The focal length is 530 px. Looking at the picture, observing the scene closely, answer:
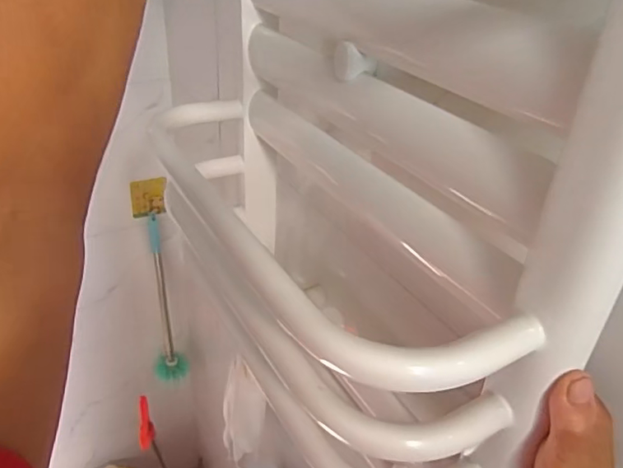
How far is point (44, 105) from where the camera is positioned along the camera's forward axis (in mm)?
205

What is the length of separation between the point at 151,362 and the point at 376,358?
3.866 ft

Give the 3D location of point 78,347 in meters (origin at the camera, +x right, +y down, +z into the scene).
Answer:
(-0.530, 0.257, 1.205)

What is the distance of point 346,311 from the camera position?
63.4 centimetres

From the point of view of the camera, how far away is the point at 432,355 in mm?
276

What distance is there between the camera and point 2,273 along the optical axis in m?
0.19

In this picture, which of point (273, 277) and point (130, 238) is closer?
point (273, 277)

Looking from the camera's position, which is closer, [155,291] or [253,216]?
[253,216]

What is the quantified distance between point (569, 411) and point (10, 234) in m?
0.28

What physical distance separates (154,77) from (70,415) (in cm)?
82.9

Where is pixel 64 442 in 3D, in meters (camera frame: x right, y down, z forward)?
(-0.602, 0.508, 1.292)

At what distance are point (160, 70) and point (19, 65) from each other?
0.85 m

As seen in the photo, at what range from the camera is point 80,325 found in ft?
3.89

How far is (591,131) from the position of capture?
22.8 centimetres

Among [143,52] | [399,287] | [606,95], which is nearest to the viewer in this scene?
[606,95]

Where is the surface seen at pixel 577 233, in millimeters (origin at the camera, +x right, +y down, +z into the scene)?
(125, 0, 253)

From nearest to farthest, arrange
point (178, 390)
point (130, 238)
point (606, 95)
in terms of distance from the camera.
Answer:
point (606, 95)
point (130, 238)
point (178, 390)

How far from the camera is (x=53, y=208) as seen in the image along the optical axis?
21.3 cm

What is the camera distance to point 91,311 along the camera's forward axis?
117.7 cm

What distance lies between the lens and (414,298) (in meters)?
0.50

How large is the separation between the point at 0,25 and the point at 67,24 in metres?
0.02

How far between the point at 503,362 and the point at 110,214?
3.263 feet
